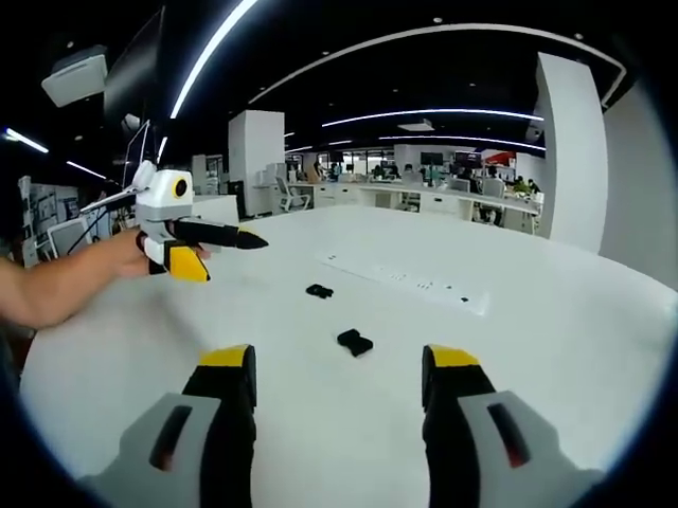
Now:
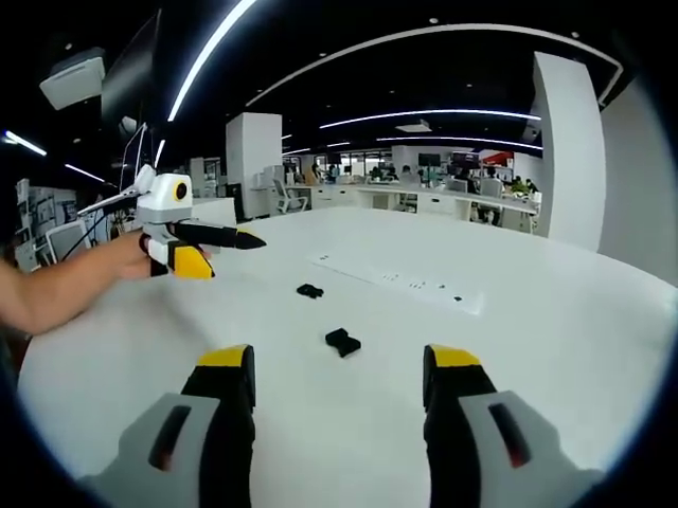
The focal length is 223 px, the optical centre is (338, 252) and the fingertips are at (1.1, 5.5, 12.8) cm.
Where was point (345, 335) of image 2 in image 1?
[357, 336]
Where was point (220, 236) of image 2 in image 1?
[221, 235]
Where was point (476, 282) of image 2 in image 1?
[480, 281]
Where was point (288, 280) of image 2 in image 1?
[295, 281]
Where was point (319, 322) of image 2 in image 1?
[329, 322]
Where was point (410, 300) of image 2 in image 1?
[419, 300]
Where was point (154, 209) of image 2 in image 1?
[152, 206]
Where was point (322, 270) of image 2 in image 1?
[331, 270]
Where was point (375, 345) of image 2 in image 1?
[387, 345]
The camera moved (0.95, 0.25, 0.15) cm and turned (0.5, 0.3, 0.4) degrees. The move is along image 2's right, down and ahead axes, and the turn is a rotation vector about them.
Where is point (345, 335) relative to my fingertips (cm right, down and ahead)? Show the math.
Same point in image 1: (357, 336)
Lens distortion: too large to triangulate
Depth by eye ≈ 18.8 cm
Right of the camera ≈ 0.6 cm
Down from the camera ≈ 7.4 cm
Offset = (right, down, depth) − fingertips = (0.6, 7.4, 18.8) − (1.1, 5.5, 12.8) = (-0.5, 1.9, 6.0) cm
If I closed now, would that point be between the fingertips? no
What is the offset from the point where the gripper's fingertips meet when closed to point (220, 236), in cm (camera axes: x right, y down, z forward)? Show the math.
Same point in image 1: (221, 235)
Lens distortion: small
With the camera's turn undone = (221, 235) rotated by (-0.5, -0.3, -0.4) degrees = (219, 238)
Disparity in y = 238 − 236 = 2 px, too small to triangulate
Depth by eye ≈ 28.5 cm
Right of the camera ≈ -16.6 cm
Down from the camera ≈ -2.2 cm
Offset = (right, down, depth) − fingertips = (-16.6, -2.2, 28.5) − (1.1, 5.5, 12.8) = (-17.7, -7.7, 15.7) cm
If I closed now, would that point be between the fingertips? no
